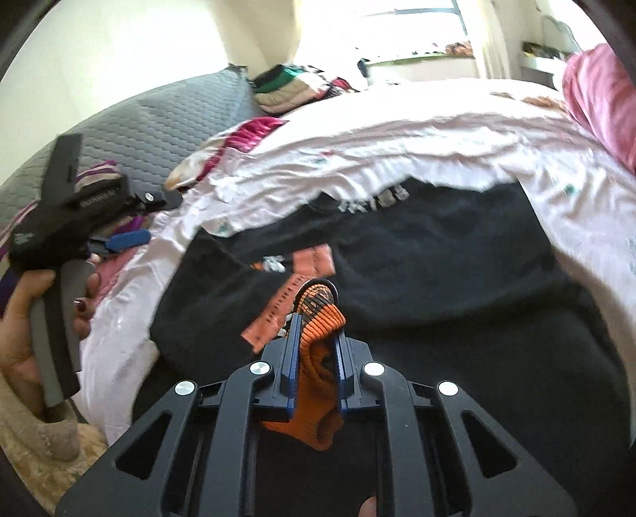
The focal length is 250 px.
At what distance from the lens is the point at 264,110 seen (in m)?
1.680

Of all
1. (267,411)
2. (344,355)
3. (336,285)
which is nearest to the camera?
(267,411)

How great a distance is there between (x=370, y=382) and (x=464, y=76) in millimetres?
3105

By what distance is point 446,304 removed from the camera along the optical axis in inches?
6.59

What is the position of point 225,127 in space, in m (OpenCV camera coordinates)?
(-0.562, -0.832, 1.279)

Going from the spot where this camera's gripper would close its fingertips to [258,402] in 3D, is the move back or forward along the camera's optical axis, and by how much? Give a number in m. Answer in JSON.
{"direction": "back", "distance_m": 0.064}

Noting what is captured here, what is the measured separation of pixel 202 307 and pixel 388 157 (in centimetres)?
39.8

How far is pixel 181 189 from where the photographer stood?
0.807 metres

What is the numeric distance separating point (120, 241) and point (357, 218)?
0.937ft

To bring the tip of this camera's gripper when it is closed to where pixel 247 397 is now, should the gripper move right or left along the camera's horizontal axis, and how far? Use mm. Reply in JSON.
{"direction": "left", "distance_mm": 21}

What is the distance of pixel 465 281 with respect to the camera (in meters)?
0.175

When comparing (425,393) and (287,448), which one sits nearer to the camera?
(425,393)

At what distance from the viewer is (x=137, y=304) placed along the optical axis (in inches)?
13.55

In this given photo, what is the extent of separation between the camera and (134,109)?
29.91 inches

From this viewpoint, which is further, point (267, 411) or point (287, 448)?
point (287, 448)

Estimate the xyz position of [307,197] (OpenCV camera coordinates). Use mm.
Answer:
(-13, -107, 400)

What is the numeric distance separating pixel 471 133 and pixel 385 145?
7.91 inches

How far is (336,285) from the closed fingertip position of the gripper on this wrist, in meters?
0.100

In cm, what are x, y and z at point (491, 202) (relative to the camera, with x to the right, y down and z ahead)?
(19.5, -6.5, 21.4)

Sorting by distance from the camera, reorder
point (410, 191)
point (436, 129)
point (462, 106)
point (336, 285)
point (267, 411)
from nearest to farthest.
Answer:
point (267, 411) < point (336, 285) < point (410, 191) < point (436, 129) < point (462, 106)

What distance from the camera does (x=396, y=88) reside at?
1134mm

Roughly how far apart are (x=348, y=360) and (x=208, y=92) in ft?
5.632

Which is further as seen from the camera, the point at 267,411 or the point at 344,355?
the point at 344,355

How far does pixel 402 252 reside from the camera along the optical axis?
0.226 meters

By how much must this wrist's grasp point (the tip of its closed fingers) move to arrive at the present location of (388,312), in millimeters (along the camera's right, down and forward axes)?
(56, 4, 53)

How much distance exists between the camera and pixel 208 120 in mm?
1169

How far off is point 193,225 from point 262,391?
514 millimetres
